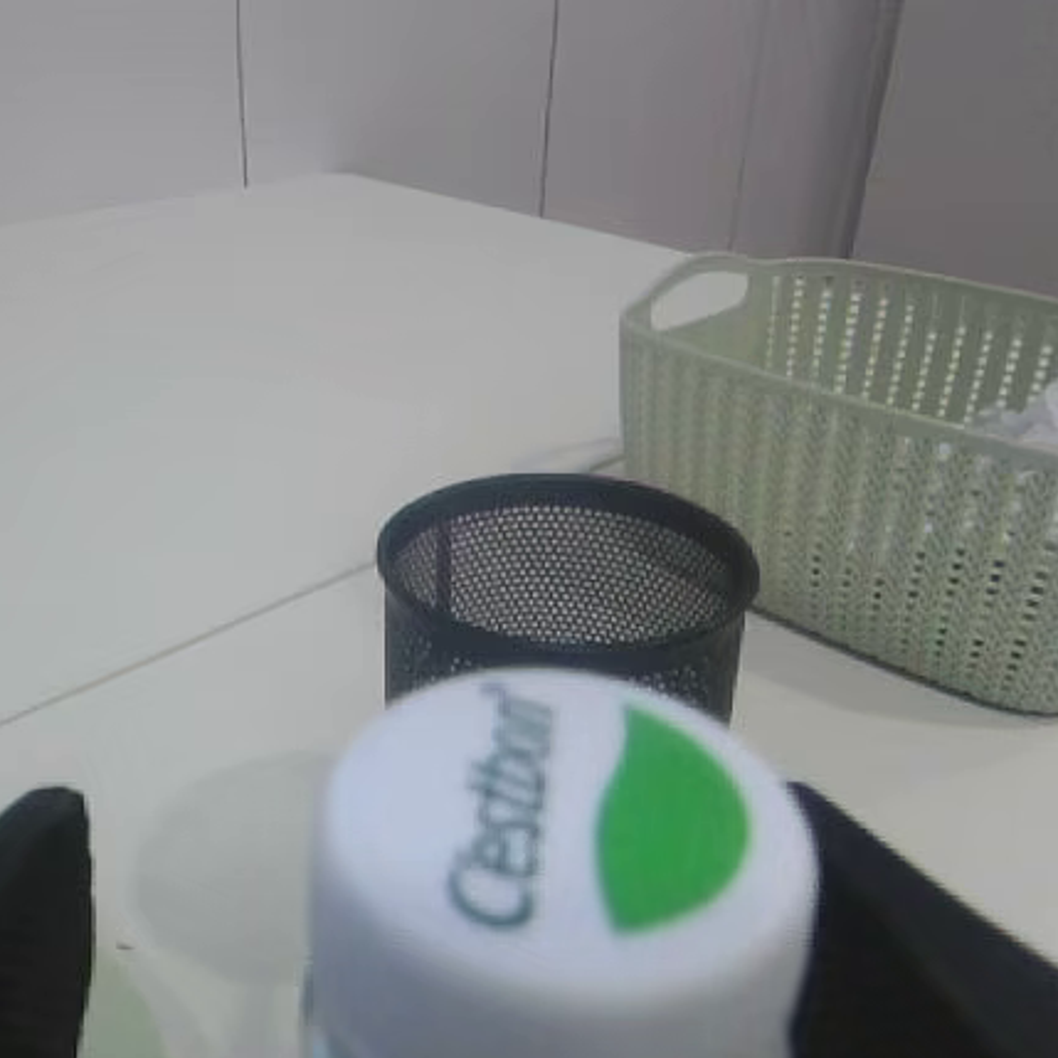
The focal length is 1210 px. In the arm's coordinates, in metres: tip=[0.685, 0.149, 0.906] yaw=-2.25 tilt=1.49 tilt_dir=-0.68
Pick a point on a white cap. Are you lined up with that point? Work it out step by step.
White cap: at (561, 884)
Where the gripper would land if lowered straight down: below the image
Error right in the image ~ 0.008 m
Error up in the image ~ -0.034 m (as if seen from straight overhead; perspective puts the point's pixel above the landing spot)
Image right, in the arm's axes = (cos(yaw), sin(yaw)) = (cos(-2.25), sin(-2.25)) = (-0.628, -0.778)
Image up, in the arm's axes = (-sin(yaw), cos(yaw)) = (0.778, -0.628)
Move = error right * image right + error up * image up = 0.008 * (-0.628, -0.778) + (-0.034) * (0.778, -0.628) = (-0.031, 0.015) m
New position = tip + move = (0.685, 0.149) + (-0.031, 0.015) = (0.654, 0.164) m
Length of the move = sqrt((-0.031)**2 + 0.015**2) = 0.034 m
Lined up (within 0.02 m)? 0.034 >= 0.02, so no
